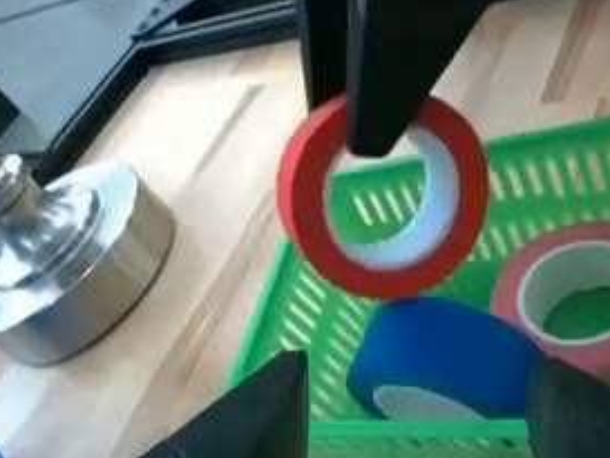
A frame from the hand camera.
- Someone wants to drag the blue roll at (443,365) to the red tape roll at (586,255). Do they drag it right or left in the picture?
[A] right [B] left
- [A]
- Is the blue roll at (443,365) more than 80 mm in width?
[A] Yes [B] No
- [B]
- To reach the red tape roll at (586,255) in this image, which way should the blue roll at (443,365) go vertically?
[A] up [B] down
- [A]
